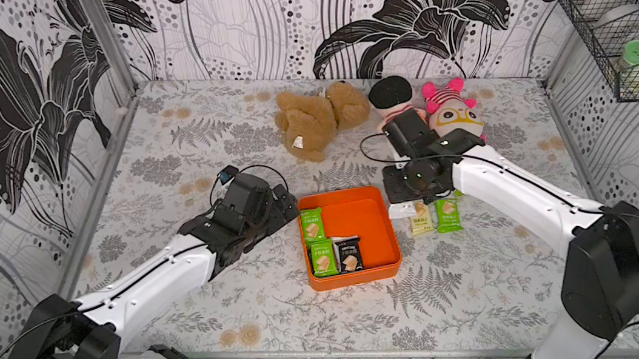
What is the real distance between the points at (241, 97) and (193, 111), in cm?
13.3
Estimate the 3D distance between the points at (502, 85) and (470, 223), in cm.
45.8
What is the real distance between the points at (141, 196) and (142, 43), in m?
0.41
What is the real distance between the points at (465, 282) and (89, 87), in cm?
95.9
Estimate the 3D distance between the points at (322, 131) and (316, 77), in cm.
28.0
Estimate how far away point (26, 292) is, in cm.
85.9
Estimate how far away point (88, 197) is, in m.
1.07
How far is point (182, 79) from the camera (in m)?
1.26
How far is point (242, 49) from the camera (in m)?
1.18
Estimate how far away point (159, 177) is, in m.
1.04
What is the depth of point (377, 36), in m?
1.17
